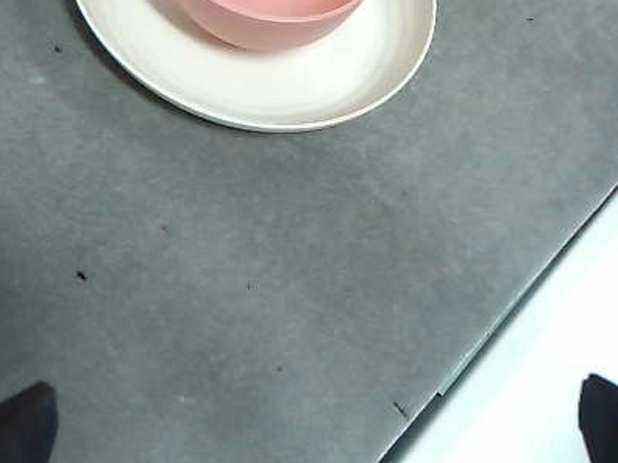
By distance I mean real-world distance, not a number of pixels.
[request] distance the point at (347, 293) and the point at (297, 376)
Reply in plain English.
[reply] Measured in 3D, the distance from the point at (347, 293) to the point at (297, 376) is 49 millimetres.
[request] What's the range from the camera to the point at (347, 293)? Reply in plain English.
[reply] The point at (347, 293) sits 348 millimetres from the camera.
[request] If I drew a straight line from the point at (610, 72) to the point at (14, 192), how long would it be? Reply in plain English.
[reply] The distance separating the point at (610, 72) and the point at (14, 192) is roughly 359 millimetres.
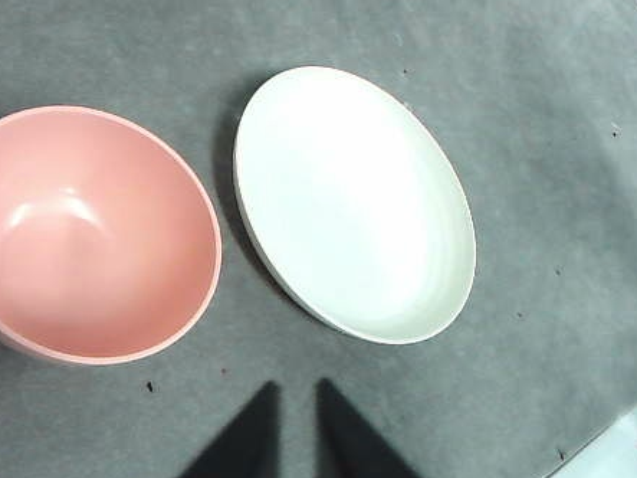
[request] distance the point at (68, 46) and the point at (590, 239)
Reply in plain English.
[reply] Measured in 3D, the distance from the point at (68, 46) to the point at (590, 239) is 493 millimetres.
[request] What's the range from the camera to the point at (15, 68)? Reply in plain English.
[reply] The point at (15, 68) sits 353 millimetres from the camera.
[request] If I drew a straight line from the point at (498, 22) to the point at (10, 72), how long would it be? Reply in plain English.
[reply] The distance separating the point at (498, 22) and the point at (10, 72) is roughly 516 millimetres.
